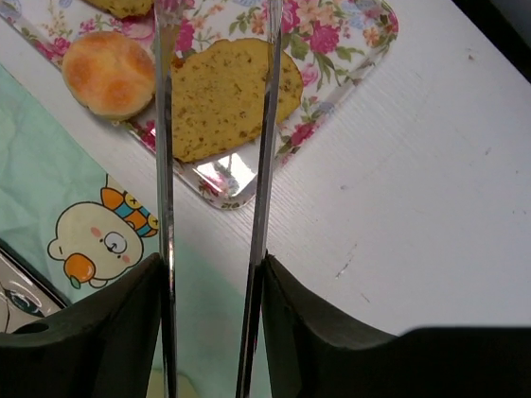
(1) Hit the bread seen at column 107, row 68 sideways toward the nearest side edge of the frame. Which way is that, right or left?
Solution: left
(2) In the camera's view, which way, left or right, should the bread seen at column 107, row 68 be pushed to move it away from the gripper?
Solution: left
